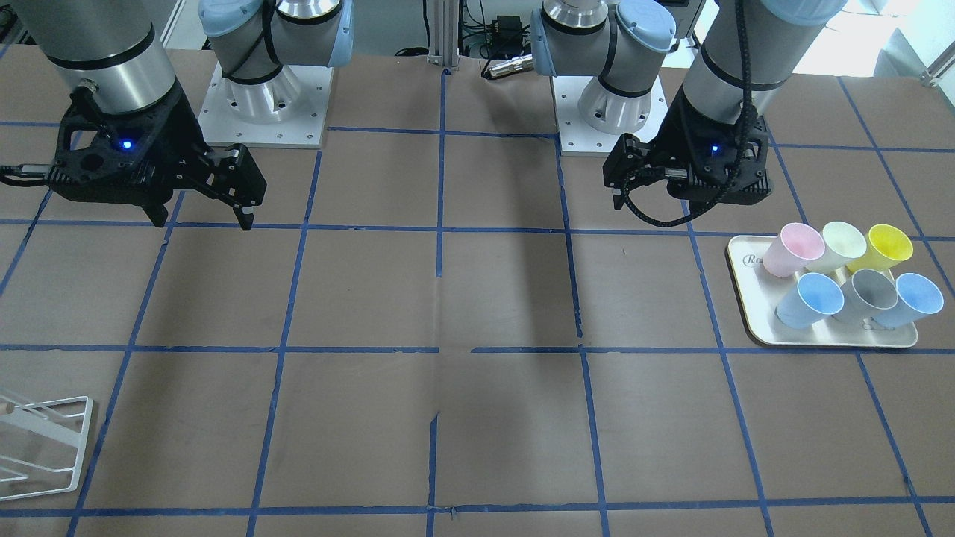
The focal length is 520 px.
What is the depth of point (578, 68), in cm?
96.4
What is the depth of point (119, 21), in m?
0.36
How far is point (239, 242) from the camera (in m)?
0.94
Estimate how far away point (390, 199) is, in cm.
99.7
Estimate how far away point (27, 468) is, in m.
0.73
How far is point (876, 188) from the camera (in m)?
1.08
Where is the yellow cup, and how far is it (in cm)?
(886, 245), 93.4 cm
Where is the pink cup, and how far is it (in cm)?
(797, 243), 93.4 cm
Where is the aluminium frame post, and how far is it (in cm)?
(444, 15), 109.0 cm
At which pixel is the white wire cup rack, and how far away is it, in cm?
(42, 444), 74.4 cm
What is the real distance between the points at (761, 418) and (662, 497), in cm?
21.4
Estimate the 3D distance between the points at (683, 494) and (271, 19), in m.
1.02
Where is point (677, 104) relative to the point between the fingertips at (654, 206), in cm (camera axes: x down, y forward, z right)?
-7.9, -13.2, -2.4
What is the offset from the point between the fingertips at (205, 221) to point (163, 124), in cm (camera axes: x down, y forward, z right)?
-6.5, -13.9, 3.9
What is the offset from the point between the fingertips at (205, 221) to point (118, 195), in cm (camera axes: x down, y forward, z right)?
-0.3, -16.7, 2.1
